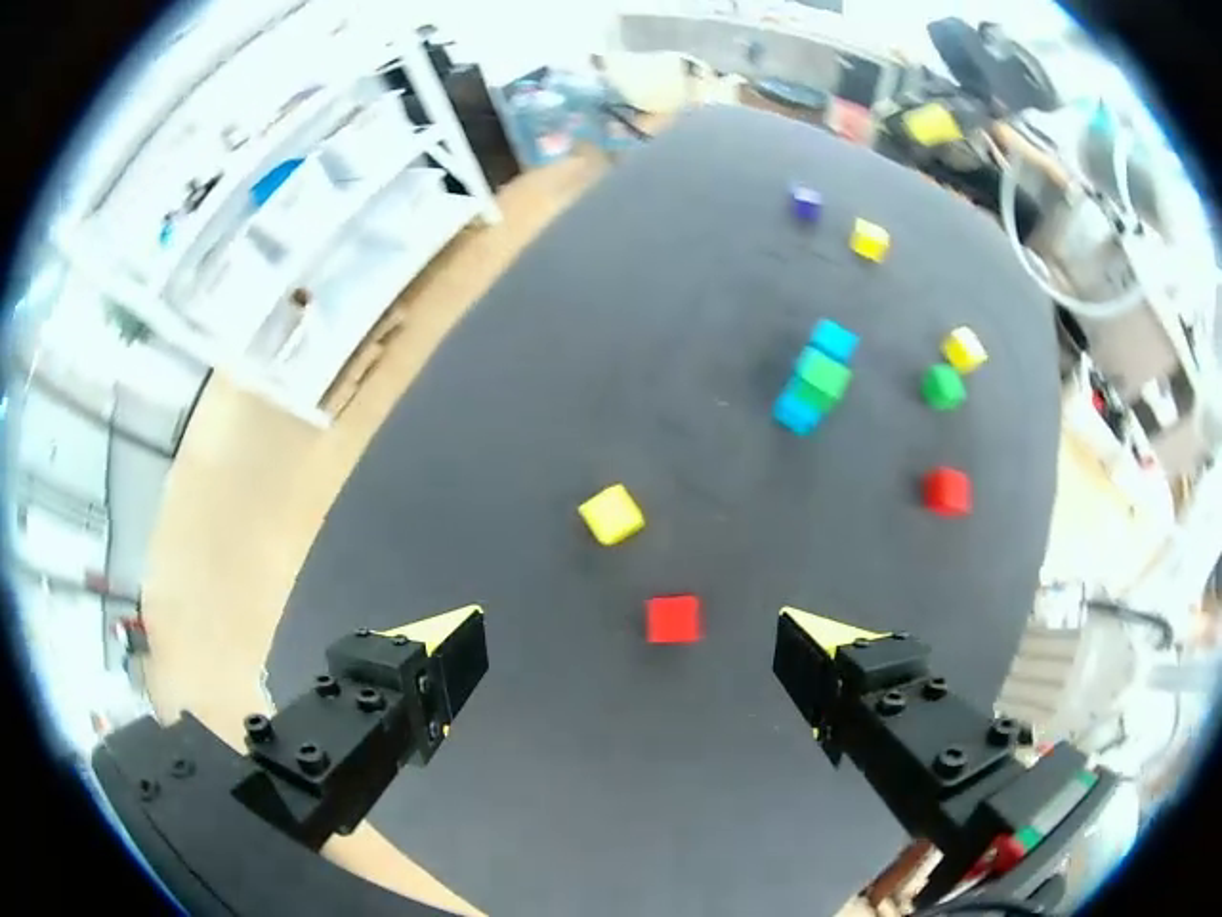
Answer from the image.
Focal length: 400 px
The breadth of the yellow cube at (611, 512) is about 39 millimeters.
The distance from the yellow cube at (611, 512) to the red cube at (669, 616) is 82 millimeters.
